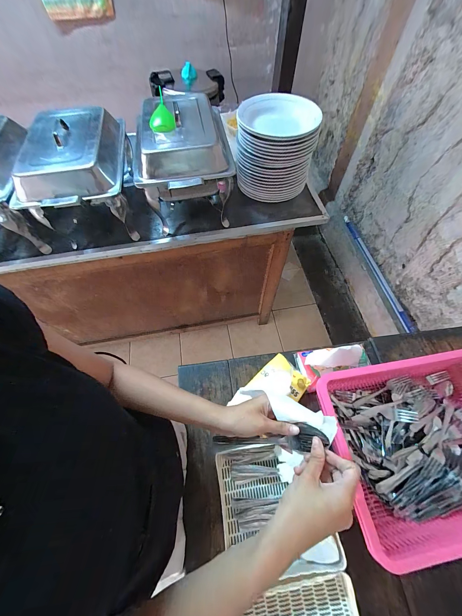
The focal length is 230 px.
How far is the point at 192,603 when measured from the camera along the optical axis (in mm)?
243

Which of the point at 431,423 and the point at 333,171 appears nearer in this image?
the point at 431,423

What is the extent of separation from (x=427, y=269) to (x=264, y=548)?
1292 millimetres

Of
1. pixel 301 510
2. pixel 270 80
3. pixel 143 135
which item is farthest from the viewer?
pixel 270 80

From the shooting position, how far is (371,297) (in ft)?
4.550

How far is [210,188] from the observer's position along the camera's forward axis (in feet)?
2.041

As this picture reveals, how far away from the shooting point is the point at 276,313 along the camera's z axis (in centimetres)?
153.1

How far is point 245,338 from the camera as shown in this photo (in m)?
1.418

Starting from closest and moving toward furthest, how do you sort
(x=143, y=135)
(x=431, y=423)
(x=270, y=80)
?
1. (x=431, y=423)
2. (x=143, y=135)
3. (x=270, y=80)

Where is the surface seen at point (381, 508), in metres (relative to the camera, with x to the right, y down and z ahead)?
(0.307, 0.409, 0.474)

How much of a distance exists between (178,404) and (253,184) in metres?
0.695

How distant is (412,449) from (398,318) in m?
0.953

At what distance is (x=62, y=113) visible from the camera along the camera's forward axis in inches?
24.12

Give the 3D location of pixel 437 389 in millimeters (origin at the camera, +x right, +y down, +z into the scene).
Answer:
(500, 197, 563)

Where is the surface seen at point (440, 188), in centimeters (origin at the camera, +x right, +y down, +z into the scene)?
(87.5, -49.8, 97.0)

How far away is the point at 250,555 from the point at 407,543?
0.369 metres

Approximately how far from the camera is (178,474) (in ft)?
1.375

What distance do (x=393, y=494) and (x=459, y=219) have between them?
102.4cm

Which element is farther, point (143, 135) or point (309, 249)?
point (309, 249)

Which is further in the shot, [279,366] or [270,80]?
[270,80]

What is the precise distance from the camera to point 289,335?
5.072 ft

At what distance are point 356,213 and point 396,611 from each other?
65.30 inches

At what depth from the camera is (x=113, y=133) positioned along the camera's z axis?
67.4cm
